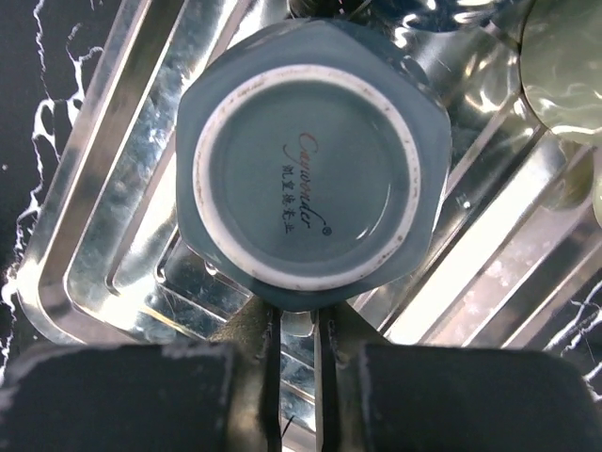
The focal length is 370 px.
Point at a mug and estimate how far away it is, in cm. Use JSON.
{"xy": [314, 132], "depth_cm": 7.0}
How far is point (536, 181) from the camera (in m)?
0.183
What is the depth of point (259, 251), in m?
0.077
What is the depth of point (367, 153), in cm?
7.1
